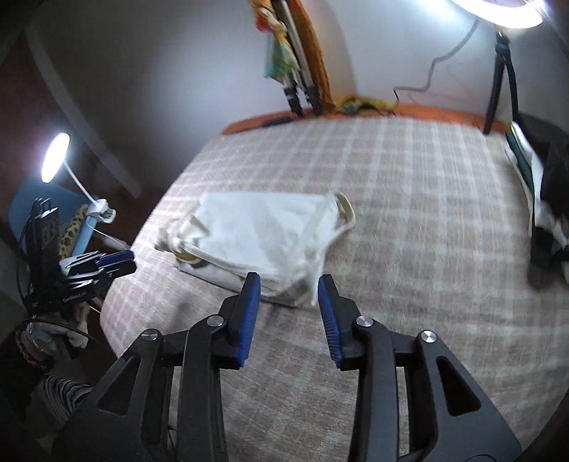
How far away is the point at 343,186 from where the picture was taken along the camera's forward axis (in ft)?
0.929

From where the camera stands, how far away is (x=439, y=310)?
6.30 inches

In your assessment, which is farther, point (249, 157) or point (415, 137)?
point (249, 157)

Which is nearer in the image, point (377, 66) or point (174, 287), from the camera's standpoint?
point (174, 287)

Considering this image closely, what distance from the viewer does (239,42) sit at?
14.53 inches

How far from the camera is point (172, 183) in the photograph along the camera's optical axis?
3.611 feet

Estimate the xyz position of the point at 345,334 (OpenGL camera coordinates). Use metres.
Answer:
(0.022, -0.040, -0.070)

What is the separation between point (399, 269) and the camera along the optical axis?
0.653 ft

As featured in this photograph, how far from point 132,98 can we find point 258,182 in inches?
30.49

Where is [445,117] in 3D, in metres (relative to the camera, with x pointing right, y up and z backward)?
(0.313, 0.211, -0.304)

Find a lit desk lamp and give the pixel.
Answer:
[55, 156]

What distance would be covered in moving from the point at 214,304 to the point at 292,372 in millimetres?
127

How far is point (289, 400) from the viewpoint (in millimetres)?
158

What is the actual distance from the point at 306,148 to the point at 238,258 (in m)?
0.224

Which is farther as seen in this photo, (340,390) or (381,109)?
(381,109)

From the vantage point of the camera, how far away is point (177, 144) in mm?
787

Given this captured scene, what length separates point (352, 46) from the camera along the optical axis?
31.0cm

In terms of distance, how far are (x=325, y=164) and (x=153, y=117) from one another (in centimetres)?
77.2
